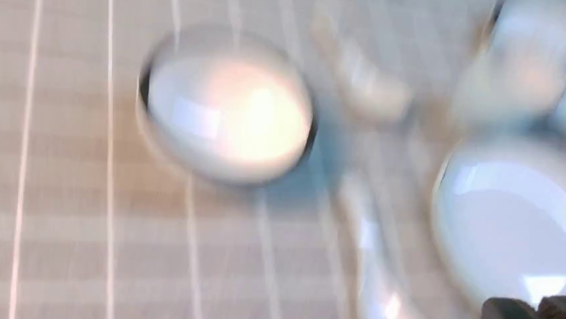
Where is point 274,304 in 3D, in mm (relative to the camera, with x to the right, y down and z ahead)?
(-5, 87, 356)

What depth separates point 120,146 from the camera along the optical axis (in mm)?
371

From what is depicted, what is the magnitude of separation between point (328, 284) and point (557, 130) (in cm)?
29.8

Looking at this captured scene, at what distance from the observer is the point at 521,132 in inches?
20.51

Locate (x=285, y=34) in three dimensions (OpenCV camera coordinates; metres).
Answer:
(0.002, -0.097, 0.474)

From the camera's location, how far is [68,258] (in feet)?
1.067

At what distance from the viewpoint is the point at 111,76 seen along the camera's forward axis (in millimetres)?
395

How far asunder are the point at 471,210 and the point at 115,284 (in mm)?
259

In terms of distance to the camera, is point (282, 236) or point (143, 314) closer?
point (143, 314)

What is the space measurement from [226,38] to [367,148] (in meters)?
0.133

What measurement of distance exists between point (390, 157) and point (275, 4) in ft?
0.510

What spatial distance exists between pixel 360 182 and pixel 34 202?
0.698 ft

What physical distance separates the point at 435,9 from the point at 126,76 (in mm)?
306

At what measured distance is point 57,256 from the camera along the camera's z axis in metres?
0.324

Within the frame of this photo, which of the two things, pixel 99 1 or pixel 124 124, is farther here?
pixel 99 1

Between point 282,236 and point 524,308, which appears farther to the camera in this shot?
point 282,236

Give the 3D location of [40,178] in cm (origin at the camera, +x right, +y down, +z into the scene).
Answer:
(-13.6, 1.1, 34.2)

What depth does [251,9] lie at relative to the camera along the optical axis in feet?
1.561

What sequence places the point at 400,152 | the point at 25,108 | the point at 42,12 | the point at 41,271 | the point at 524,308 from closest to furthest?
1. the point at 524,308
2. the point at 41,271
3. the point at 25,108
4. the point at 42,12
5. the point at 400,152

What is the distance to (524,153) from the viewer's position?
497 millimetres

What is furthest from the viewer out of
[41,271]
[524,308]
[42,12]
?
[42,12]

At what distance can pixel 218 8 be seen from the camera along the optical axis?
0.462 m

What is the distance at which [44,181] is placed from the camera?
34.2 cm
